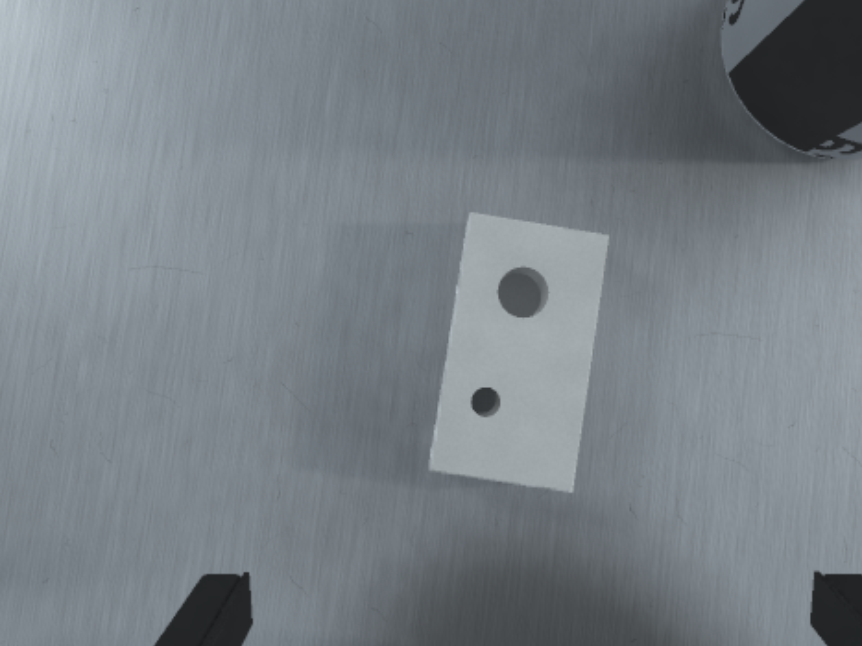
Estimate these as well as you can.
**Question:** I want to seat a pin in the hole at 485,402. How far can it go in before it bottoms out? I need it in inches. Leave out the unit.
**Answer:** 0.5

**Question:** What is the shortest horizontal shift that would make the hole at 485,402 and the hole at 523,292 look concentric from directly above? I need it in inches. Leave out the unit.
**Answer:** 1.1

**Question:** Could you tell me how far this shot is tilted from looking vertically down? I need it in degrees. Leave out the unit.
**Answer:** 3

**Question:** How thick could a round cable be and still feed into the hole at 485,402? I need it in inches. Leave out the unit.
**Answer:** 0.3

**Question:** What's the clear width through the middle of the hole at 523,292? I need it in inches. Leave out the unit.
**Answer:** 0.5

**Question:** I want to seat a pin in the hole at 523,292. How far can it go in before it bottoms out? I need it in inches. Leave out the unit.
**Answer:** 0.5

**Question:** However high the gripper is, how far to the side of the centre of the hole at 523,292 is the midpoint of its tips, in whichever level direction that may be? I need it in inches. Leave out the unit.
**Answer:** 2.3

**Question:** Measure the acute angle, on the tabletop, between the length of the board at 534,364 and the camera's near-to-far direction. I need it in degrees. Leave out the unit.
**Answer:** 8

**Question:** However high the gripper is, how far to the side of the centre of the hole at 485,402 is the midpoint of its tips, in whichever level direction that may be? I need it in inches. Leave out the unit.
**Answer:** 1.2

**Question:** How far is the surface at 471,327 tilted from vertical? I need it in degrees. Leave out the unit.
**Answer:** 90

